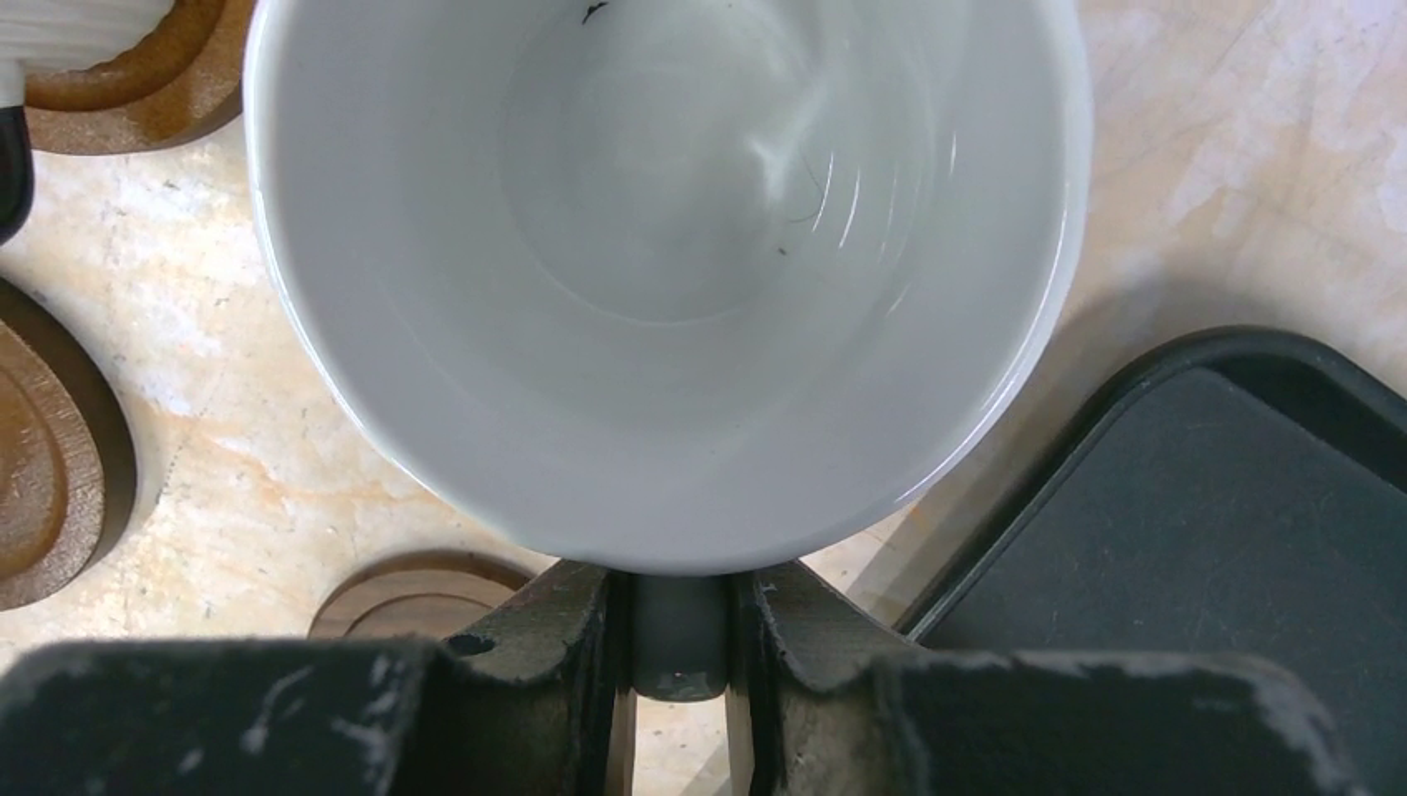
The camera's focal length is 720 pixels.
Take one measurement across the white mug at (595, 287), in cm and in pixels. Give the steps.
Real size ≈ 9.2 cm
Edges: (279, 287), (1067, 287)
Size in the image = 1067 - 279 = 788 px
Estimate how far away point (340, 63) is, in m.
0.085
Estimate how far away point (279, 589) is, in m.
0.215
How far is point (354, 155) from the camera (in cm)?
9.1
